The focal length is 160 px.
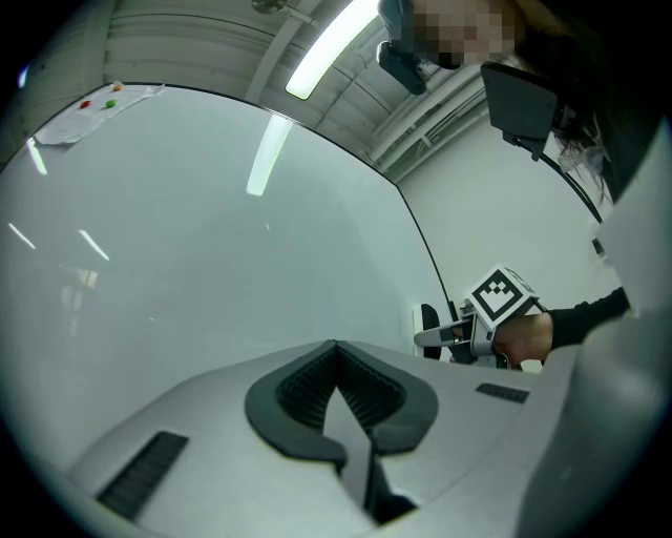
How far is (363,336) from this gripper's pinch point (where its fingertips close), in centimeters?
11.5

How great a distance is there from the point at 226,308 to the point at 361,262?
21.5cm

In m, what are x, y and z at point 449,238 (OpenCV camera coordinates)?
(1.014, -0.259, 1.219)

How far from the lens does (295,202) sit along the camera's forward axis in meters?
0.240

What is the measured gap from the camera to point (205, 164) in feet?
0.537

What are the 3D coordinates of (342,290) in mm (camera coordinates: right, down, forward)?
(10, 33, 223)

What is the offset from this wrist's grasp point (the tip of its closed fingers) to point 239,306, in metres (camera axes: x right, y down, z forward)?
(-0.100, -0.016, 0.027)

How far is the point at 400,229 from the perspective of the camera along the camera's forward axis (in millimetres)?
465

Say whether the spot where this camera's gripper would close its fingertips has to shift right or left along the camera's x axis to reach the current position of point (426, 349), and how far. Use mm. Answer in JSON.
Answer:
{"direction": "right", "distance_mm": 147}

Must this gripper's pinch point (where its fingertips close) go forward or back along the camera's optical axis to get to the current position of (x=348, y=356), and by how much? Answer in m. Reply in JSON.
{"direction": "back", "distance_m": 0.019}

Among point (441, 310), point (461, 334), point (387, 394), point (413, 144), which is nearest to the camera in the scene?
point (387, 394)

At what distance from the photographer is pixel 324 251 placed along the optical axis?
234mm

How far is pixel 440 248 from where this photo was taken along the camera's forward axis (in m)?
1.280

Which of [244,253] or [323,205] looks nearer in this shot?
[244,253]

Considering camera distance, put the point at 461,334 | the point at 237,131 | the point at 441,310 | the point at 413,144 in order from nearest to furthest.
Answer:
the point at 461,334 < the point at 237,131 < the point at 441,310 < the point at 413,144

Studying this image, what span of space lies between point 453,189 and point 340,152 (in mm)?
1373

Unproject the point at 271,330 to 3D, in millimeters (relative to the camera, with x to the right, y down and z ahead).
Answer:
(-64, 63, 146)

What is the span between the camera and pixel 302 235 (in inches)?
8.69

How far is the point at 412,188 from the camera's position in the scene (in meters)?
1.566

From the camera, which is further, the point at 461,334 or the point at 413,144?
the point at 413,144

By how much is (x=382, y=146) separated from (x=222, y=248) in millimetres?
1680

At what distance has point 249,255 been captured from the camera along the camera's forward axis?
16.3 cm

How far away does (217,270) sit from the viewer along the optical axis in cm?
13.6

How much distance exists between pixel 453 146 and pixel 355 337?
206.8 centimetres

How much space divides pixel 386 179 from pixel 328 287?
0.661 metres

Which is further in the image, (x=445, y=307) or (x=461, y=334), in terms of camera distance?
(x=445, y=307)

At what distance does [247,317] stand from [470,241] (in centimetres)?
154.9
